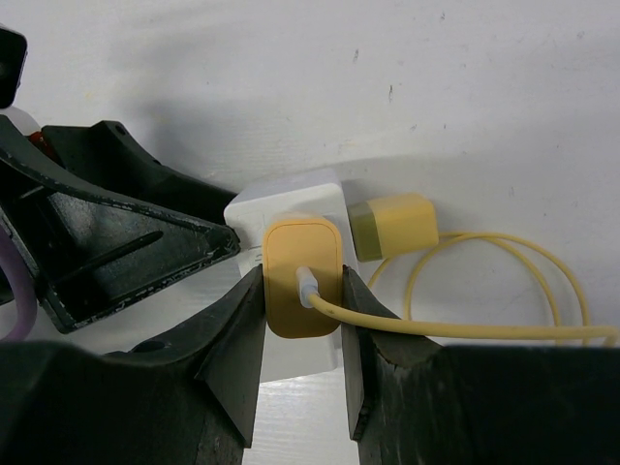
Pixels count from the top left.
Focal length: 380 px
<question>In this picture, how far from the camera is the spot at pixel x=161, y=27? Report lengths in centimeters. No need to be exact.</question>
<answer>About 30 cm from the camera.</answer>
<question>What distance separates the spot at pixel x=47, y=222 from the camera? Report lengths in centimeters. No need to be exact.</question>
<answer>I'd estimate 17 cm.</answer>
<question>Please compute the straight-line distance between the spot at pixel x=47, y=222 and the spot at pixel x=576, y=66. Report lengths in centimeters. No need to be exact.</question>
<answer>Estimated: 31 cm.</answer>
<question>farther from camera: the spot at pixel x=56, y=193 or the spot at pixel x=576, y=66?</question>
<answer>Looks like the spot at pixel x=576, y=66.</answer>
<question>Please determine how far apart the spot at pixel x=117, y=56 and the spot at pixel x=200, y=87 are. Report lengths in centimeters. No need to be exact.</question>
<answer>Just about 8 cm.</answer>
<question>The spot at pixel x=56, y=193 from the spot at pixel x=161, y=27, distance? Report lengths in centimeters. No need to be exact.</question>
<answer>About 19 cm, straight-line.</answer>
<question>Quick one: depth of the spot at pixel x=117, y=56? Report lengths in centimeters. No need to be exact.</question>
<answer>It's about 30 cm away.</answer>
<question>What's the z-distance of the spot at pixel x=497, y=32 from the camera? Report lengths in centimeters. No need to be exact.</question>
<answer>Estimated at 25 cm.</answer>
